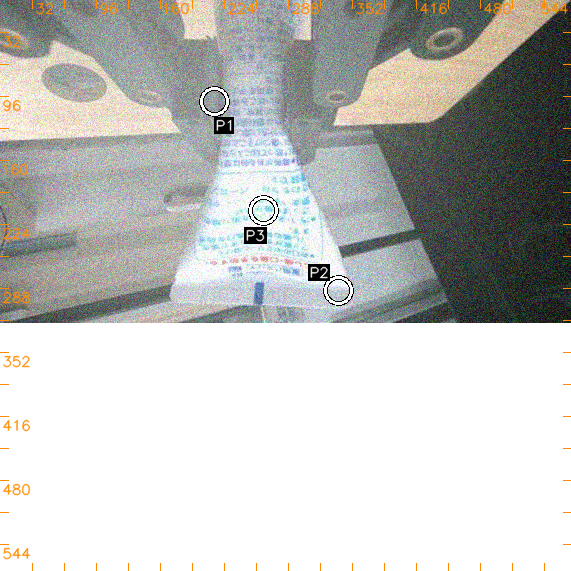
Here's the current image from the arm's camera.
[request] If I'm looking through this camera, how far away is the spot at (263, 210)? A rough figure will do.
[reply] 9 cm
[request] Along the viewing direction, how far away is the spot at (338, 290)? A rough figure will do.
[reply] 10 cm
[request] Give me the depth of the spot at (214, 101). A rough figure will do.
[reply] 8 cm
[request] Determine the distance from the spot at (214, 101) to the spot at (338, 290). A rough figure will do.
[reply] 7 cm
